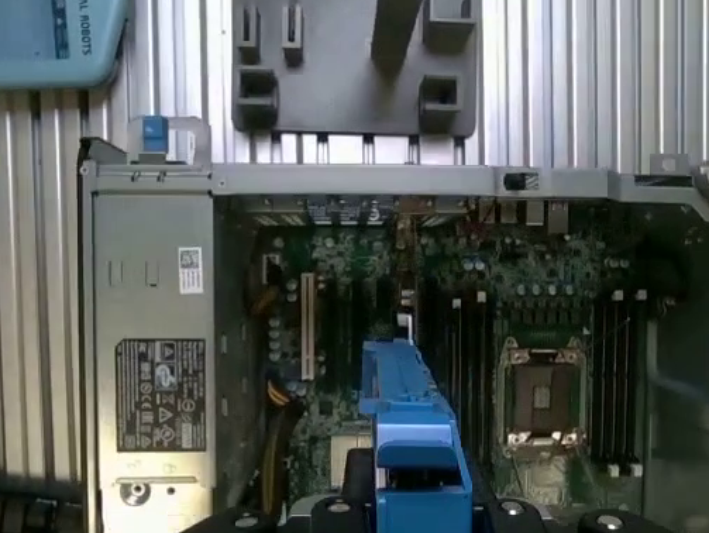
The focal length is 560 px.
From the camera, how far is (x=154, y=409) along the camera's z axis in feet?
1.021

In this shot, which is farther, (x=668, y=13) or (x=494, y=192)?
(x=668, y=13)

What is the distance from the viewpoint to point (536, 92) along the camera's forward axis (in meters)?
0.484

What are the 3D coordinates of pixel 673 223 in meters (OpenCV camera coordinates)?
(0.236, -0.032, 0.404)

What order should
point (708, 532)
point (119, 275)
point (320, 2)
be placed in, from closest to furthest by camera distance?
point (119, 275)
point (708, 532)
point (320, 2)

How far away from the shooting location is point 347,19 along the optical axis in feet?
1.554

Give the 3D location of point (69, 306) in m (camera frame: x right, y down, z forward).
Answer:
(-0.246, 0.035, 0.482)

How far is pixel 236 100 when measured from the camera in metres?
0.452

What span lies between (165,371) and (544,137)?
14.34 inches

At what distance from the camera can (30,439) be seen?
480 mm

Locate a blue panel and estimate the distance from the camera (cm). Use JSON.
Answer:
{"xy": [4, 23], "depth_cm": 44.7}

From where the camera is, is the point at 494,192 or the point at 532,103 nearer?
the point at 494,192

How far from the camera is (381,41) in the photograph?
44.0 centimetres

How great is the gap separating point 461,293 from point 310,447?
0.592 ft

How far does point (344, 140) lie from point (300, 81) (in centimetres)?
6.0

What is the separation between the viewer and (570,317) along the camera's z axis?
1.519 feet

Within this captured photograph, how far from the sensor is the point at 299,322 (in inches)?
18.03

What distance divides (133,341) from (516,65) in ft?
1.254
